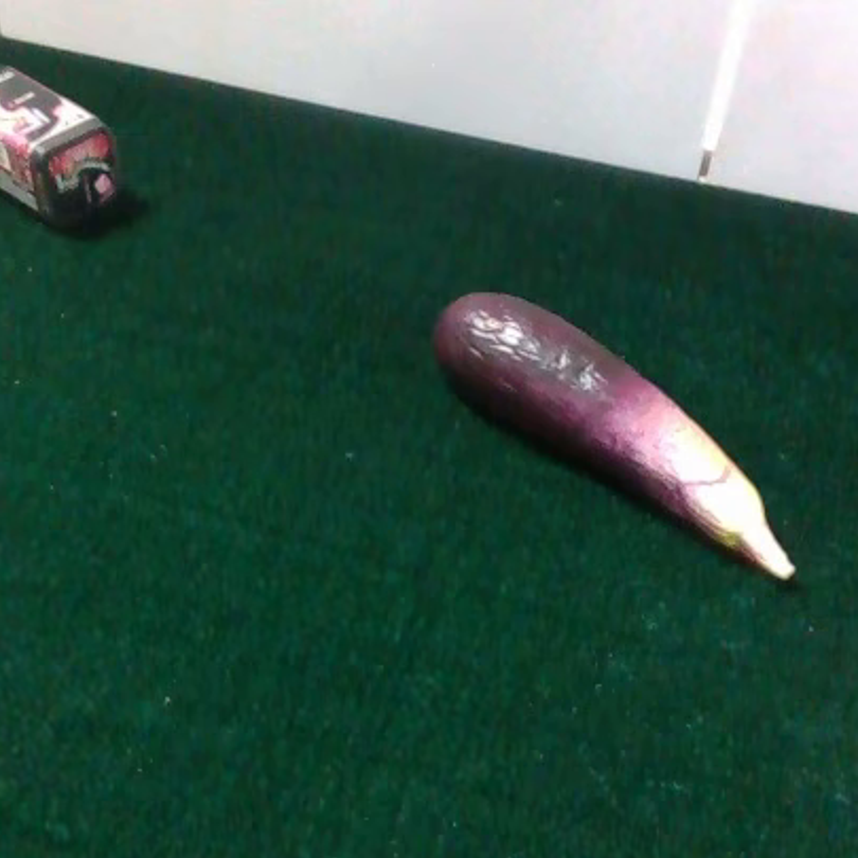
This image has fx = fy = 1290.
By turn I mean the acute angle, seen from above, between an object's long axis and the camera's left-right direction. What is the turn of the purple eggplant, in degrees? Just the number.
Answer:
38
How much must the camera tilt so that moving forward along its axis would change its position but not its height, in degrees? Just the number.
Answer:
45
